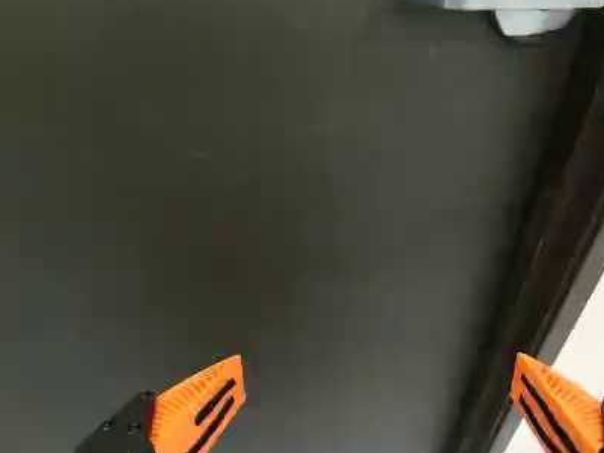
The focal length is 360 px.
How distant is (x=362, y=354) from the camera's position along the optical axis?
1.598 feet

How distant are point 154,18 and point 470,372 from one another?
24.10 inches

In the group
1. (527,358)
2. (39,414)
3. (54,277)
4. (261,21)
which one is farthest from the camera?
(39,414)

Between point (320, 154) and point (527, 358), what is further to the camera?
point (320, 154)

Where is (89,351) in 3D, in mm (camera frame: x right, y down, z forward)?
(-230, 139, 423)

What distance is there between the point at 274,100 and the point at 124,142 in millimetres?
120

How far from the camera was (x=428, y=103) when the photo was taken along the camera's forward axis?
12.72 inches

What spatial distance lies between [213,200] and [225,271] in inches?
3.14

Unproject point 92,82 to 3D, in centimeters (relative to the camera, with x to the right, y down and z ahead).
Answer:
(-14.2, -9.8, 29.8)

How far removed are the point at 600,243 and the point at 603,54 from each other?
173mm

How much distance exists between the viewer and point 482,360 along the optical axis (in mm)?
537

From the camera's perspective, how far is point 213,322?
0.424 meters

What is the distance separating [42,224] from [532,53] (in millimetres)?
446

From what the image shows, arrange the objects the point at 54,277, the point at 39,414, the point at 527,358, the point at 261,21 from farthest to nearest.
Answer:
the point at 39,414 → the point at 54,277 → the point at 261,21 → the point at 527,358

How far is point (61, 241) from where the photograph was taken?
0.355 metres

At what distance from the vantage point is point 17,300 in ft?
1.246

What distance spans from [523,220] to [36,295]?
1.699 feet

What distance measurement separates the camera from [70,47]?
0.287 m

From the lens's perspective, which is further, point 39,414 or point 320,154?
point 39,414

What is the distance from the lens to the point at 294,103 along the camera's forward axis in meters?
0.315

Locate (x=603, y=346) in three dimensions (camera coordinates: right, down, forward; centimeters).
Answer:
(45.4, 17.7, 44.9)

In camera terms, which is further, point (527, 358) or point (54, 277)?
point (54, 277)

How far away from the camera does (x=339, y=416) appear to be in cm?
56.2
